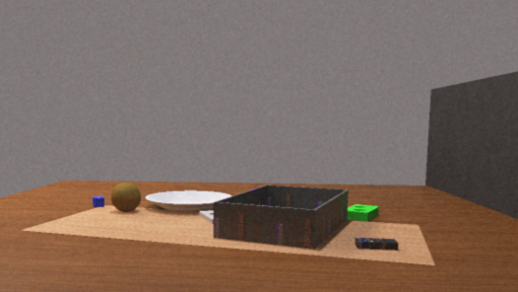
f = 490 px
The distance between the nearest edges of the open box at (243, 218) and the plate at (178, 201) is 7.2 centimetres.
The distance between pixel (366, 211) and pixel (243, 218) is 27.7 centimetres.
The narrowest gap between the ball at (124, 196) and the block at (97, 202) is 5.0 centimetres.
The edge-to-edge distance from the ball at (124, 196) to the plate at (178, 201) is 1.4 centimetres.
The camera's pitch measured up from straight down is 88 deg.
